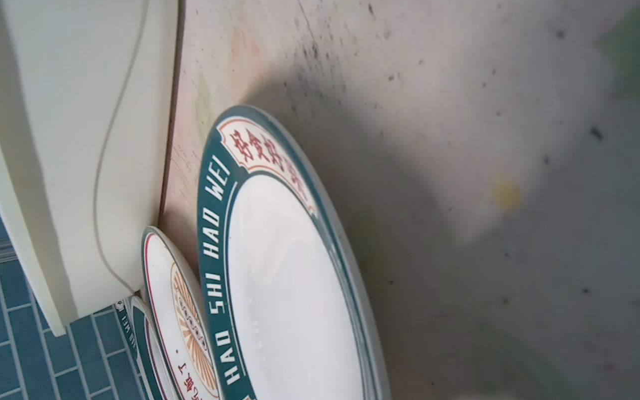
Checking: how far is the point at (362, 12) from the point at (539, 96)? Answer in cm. 6.0 centimetres
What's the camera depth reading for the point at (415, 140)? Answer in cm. 9.6 centimetres
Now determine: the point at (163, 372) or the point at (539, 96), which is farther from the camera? the point at (163, 372)
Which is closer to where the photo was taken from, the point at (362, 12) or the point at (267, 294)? the point at (362, 12)
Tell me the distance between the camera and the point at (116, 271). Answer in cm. 36.8 centimetres
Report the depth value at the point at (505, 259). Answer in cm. 7.7 centimetres
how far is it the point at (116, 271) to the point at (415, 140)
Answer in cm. 35.9 centimetres
